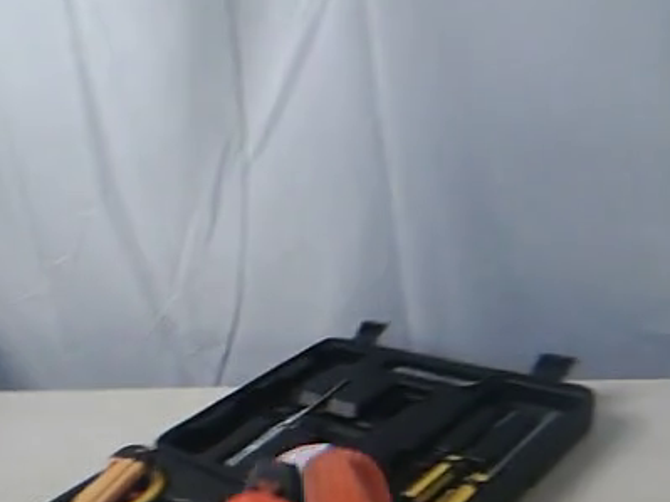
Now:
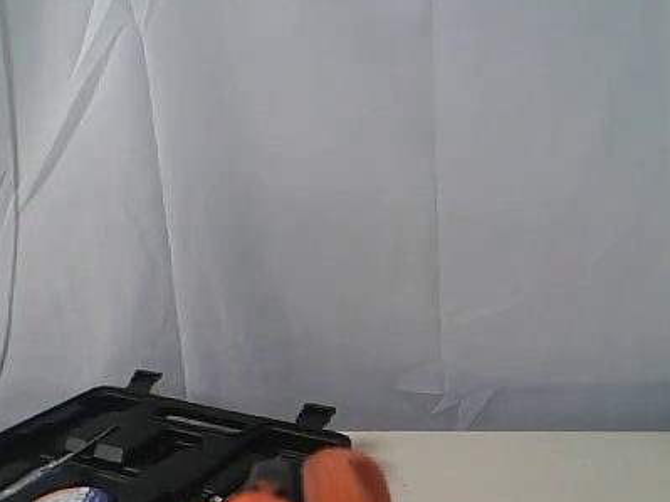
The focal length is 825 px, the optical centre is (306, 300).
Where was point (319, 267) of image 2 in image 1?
[554, 208]
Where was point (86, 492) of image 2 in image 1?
[323, 449]
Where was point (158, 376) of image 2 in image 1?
[385, 327]
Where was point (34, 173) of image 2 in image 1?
[260, 128]
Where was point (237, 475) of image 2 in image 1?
[475, 431]
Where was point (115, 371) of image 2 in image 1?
[345, 321]
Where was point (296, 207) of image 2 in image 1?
[526, 144]
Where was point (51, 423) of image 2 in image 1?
[285, 378]
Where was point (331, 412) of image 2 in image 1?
[570, 362]
